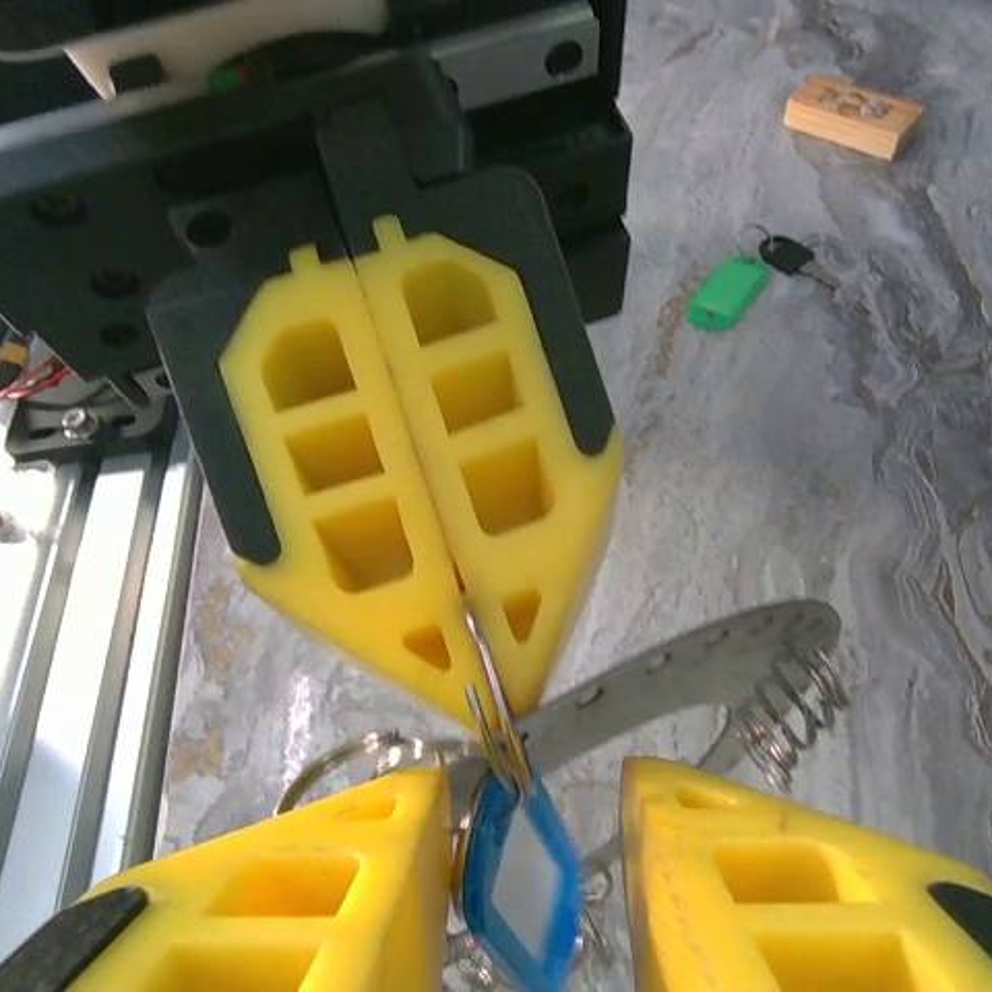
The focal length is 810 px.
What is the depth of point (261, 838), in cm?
7.4
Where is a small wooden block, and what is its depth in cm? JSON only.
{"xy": [848, 114], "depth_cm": 39.3}
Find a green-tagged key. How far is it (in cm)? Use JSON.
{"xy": [738, 280], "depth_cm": 35.2}
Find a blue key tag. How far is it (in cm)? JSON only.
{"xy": [517, 852], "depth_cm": 10.3}
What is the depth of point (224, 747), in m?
0.259
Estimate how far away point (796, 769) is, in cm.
23.7
